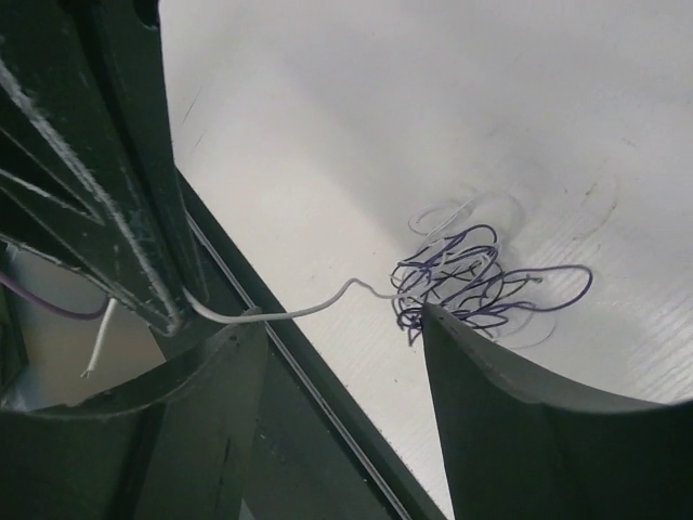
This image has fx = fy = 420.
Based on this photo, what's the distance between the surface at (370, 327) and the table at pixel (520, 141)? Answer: About 7.0 inches apart.
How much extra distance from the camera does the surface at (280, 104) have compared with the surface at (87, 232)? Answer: That's about 11.7 inches.
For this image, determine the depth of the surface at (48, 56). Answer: 3.2 inches or so.
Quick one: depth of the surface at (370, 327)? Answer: Estimated at 13.6 inches.
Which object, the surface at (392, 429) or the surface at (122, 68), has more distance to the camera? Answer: The surface at (392, 429).
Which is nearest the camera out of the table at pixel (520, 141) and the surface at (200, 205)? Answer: Going with the table at pixel (520, 141).
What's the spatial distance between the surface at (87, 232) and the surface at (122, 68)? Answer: Around 1.7 inches.
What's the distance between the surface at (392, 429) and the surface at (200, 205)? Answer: Best guess: 12.1 inches.
